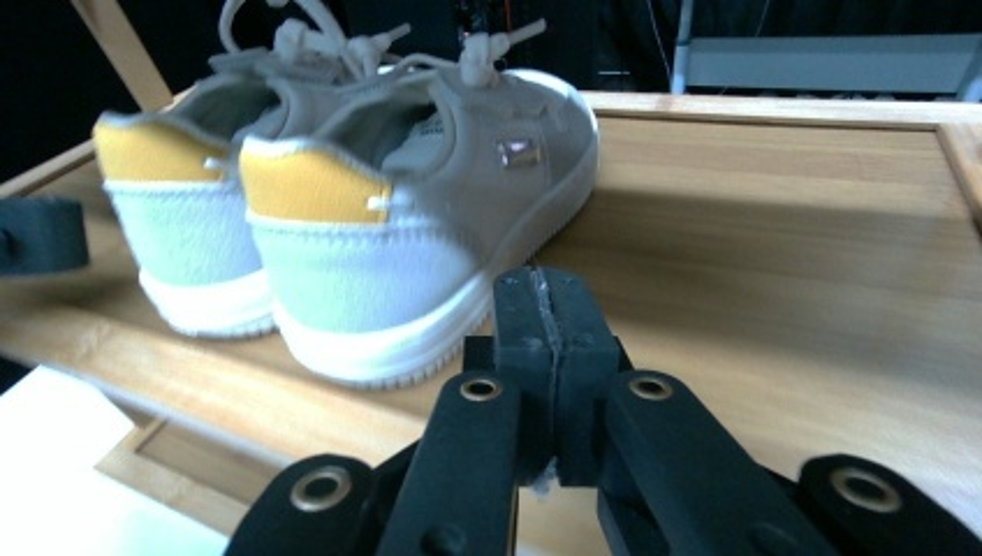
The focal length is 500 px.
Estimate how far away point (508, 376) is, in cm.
7.9
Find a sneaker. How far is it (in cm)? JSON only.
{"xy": [413, 200], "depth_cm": 11.5}
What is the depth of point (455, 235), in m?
0.127
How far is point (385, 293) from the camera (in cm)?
12.2
